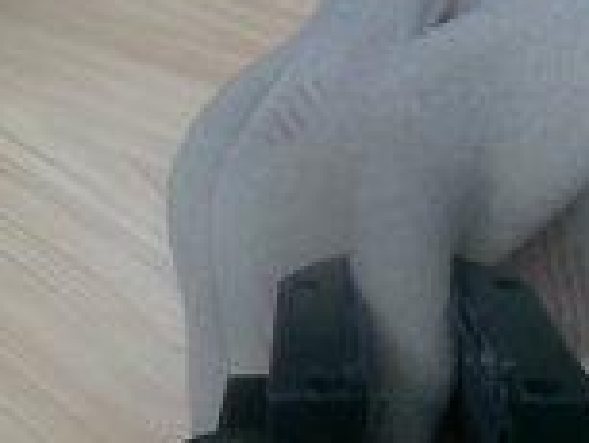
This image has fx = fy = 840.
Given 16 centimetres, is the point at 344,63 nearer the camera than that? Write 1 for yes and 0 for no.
1
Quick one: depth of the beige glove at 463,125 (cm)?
Around 10.2 centimetres
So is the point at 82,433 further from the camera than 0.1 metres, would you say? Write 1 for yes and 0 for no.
1
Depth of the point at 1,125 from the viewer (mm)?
Around 288 millimetres
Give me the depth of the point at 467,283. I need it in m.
Around 0.097 metres
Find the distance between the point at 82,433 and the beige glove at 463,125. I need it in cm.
Around 15.4 centimetres
